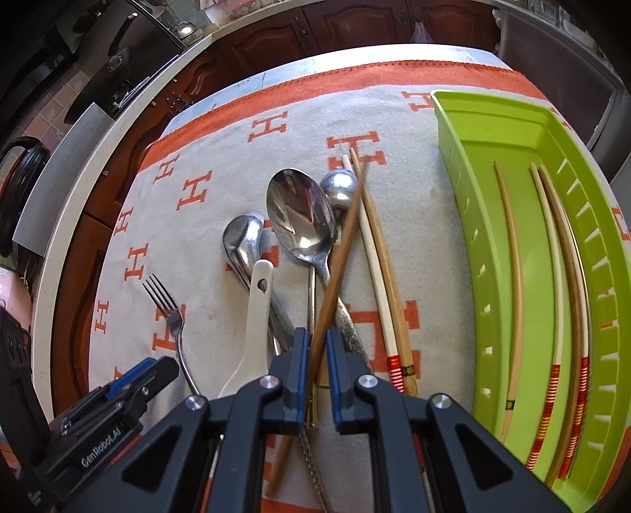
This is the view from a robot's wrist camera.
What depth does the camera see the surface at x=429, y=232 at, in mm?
140

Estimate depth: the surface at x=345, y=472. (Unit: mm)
106

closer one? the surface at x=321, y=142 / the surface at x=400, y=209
surface at x=400, y=209

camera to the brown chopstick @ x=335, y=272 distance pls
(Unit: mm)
141

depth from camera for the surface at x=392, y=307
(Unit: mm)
129

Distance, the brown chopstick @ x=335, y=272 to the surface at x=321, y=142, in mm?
129

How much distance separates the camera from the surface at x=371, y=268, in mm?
141

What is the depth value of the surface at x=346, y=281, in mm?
147

